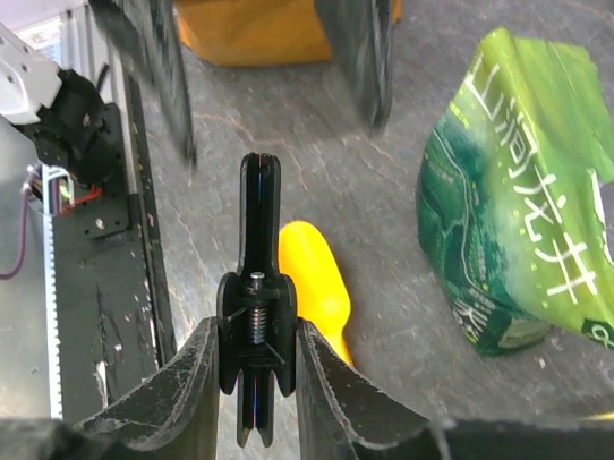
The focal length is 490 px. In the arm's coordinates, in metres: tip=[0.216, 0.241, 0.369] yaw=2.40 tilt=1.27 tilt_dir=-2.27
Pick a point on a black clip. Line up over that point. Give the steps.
Black clip: at (255, 294)
Going straight down, the gripper lands at: (258, 330)
Error right in the picture: about 0.000 m
Error up in the picture: about 0.008 m
Picture right, in the arm's axes = (cos(yaw), sin(yaw)) = (cos(2.40), sin(2.40)) = (-0.737, 0.675)
Picture up, in the arm's axes = (-sin(yaw), cos(yaw)) = (-0.675, -0.737)
Move = error right * picture right + error up * picture up = 0.000 * (-0.737, 0.675) + 0.008 * (-0.675, -0.737) = (-0.005, -0.006) m
New position = tip + move = (0.216, 0.241) + (-0.005, -0.006) = (0.211, 0.235) m
Distance to move = sqrt((-0.005)^2 + (-0.006)^2) = 0.008 m
Already lined up (within 0.02 m)? 0.008 < 0.02, so yes
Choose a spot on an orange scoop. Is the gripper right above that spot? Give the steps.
Orange scoop: at (305, 255)
Going straight down, the gripper lands at: (258, 330)
Error right in the picture: about -0.005 m (measured in the arm's xy plane; from this camera angle, the point appears right of the landing spot)
Error up in the picture: about 0.158 m
Picture right, in the arm's axes = (cos(yaw), sin(yaw)) = (cos(2.40), sin(2.40)) = (-0.737, 0.675)
Picture up, in the arm's axes = (-sin(yaw), cos(yaw)) = (-0.675, -0.737)
Move = error right * picture right + error up * picture up = -0.005 * (-0.737, 0.675) + 0.158 * (-0.675, -0.737) = (-0.103, -0.120) m
New position = tip + move = (0.216, 0.241) + (-0.103, -0.120) = (0.113, 0.121) m
Distance to move = sqrt((-0.103)^2 + (-0.120)^2) = 0.158 m
Lined up (within 0.02 m)? 0.158 >= 0.02, so no
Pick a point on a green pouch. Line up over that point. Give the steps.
Green pouch: at (522, 150)
Going straight down, the gripper lands at: (258, 330)
Error right in the picture: about 0.159 m
Error up in the picture: about 0.164 m
Picture right, in the arm's axes = (cos(yaw), sin(yaw)) = (cos(2.40), sin(2.40)) = (-0.737, 0.675)
Picture up, in the arm's axes = (-sin(yaw), cos(yaw)) = (-0.675, -0.737)
Move = error right * picture right + error up * picture up = 0.159 * (-0.737, 0.675) + 0.164 * (-0.675, -0.737) = (-0.228, -0.014) m
New position = tip + move = (0.216, 0.241) + (-0.228, -0.014) = (-0.012, 0.227) m
Distance to move = sqrt((-0.228)^2 + (-0.014)^2) = 0.228 m
Already lined up (within 0.02 m)? 0.228 >= 0.02, so no
